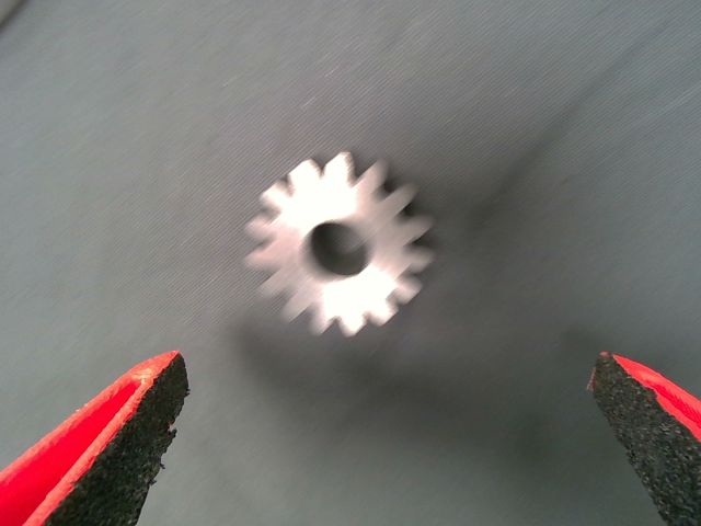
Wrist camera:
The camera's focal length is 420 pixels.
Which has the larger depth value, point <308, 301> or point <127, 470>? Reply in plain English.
Looks like point <308, 301>.
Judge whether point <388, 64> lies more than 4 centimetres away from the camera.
Yes
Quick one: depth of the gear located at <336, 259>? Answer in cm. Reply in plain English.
About 12.2 centimetres from the camera.
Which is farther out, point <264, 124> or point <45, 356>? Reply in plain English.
Farther: point <45, 356>
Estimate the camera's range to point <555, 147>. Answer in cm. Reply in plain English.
Looks like 11.0 centimetres.
